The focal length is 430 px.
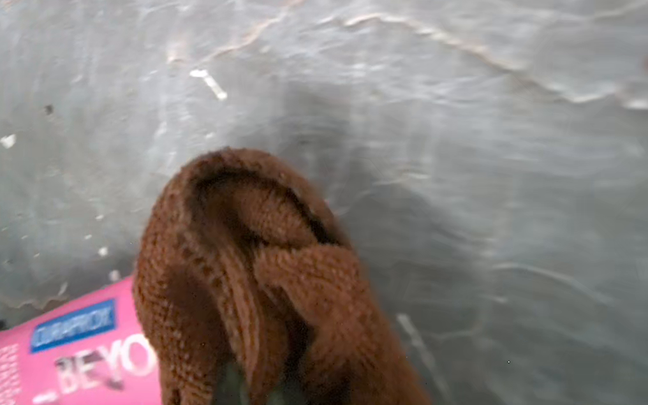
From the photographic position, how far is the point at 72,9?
0.15 metres

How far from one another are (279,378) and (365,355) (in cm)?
1.6

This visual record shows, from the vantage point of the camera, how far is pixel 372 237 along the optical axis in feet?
0.34

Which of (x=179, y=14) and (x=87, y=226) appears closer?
(x=179, y=14)

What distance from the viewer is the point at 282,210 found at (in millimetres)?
89

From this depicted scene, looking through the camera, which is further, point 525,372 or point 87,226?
point 87,226

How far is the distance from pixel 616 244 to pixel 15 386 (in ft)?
0.50

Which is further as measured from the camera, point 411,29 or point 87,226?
point 87,226

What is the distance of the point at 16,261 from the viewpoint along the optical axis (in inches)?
6.60

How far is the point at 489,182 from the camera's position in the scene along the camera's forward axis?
3.69 inches

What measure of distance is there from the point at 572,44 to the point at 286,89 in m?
0.06

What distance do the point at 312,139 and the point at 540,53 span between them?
0.05 m

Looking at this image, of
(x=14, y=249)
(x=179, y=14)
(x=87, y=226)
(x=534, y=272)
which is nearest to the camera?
(x=534, y=272)

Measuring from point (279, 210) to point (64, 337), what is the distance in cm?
7.8

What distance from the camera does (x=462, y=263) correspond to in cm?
9.7

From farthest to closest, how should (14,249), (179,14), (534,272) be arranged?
(14,249), (179,14), (534,272)

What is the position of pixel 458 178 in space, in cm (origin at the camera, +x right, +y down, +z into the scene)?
(2.7, -0.5, 9.6)

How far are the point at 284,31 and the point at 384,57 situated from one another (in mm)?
29

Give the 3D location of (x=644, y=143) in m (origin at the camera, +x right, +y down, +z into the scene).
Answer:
(0.055, -0.011, 0.083)

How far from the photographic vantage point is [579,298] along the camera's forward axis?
0.09m

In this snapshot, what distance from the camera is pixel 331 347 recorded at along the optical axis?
0.280 ft

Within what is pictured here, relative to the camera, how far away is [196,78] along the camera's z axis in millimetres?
125

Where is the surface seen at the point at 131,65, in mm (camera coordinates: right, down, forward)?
(-67, -44, 136)
